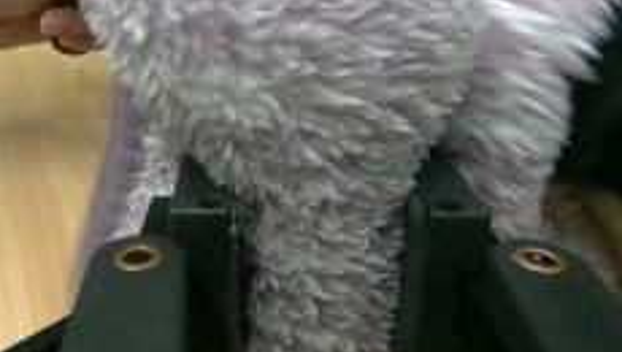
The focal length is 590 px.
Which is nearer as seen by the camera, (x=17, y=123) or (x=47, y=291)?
(x=47, y=291)

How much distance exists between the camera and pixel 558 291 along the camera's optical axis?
6.9cm

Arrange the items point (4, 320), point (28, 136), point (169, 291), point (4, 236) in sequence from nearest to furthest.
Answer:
point (169, 291), point (4, 320), point (4, 236), point (28, 136)

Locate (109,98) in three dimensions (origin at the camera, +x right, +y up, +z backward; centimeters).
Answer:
(-14.6, 5.6, -41.0)

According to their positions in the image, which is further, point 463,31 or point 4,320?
point 4,320

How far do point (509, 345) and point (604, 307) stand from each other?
1.1cm

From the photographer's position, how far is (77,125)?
384 mm

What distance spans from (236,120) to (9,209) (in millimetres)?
299

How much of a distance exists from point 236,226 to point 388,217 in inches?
0.85

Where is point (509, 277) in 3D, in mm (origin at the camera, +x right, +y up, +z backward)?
(22, -11, -71)

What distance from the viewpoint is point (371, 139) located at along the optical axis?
8.0cm

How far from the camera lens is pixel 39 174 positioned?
349 mm

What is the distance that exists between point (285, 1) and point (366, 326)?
4.8 centimetres

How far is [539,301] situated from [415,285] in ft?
0.064

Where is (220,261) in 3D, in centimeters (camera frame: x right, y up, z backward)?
(-1.2, -1.1, -7.9)

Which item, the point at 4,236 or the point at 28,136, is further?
the point at 28,136

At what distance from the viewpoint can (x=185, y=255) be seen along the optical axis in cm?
7.3

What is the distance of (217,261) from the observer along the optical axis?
0.258ft

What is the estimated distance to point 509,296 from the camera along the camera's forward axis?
0.225ft

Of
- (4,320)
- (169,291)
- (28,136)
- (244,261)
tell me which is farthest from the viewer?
(28,136)

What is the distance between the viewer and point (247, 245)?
0.284 feet

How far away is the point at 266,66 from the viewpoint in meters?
0.076
